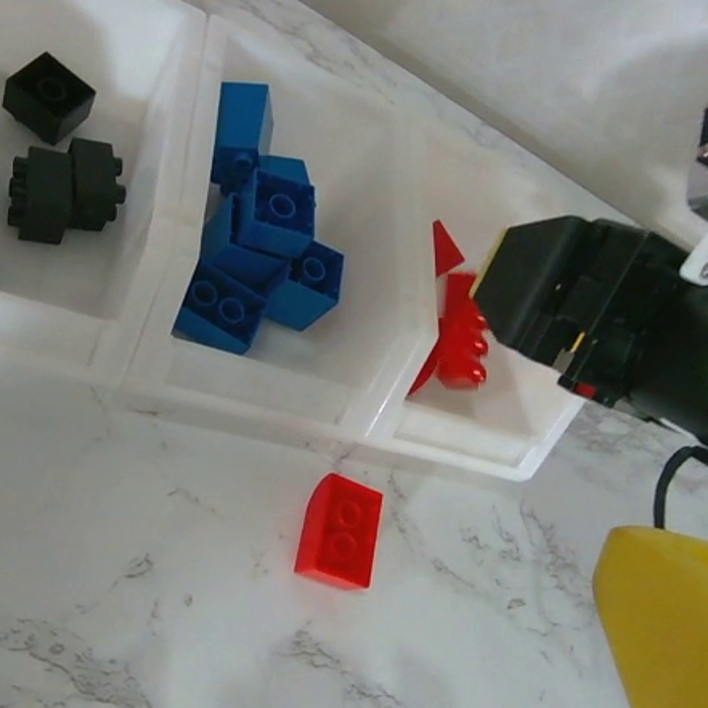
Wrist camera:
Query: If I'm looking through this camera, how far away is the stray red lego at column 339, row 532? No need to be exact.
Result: Maybe 30 cm.
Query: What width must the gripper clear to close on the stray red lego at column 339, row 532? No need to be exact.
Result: 4 cm
